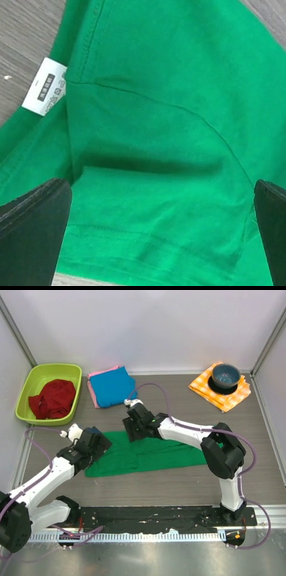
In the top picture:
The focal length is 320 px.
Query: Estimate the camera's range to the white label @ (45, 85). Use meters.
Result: ~0.184 meters
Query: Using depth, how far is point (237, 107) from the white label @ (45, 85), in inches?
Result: ~5.3 inches
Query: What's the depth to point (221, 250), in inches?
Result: ~10.3 inches
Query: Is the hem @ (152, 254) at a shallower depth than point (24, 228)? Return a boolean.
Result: false
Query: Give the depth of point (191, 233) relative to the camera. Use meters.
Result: ~0.245 meters
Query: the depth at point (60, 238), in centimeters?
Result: ~14.1 centimeters
